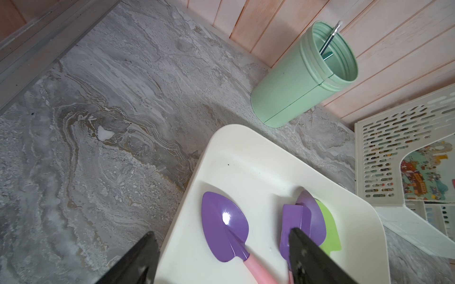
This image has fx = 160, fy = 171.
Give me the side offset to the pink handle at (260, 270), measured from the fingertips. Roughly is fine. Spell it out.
two inches right
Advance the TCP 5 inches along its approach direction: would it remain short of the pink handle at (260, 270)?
no
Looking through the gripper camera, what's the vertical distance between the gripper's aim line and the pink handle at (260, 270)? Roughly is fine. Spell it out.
seven inches down
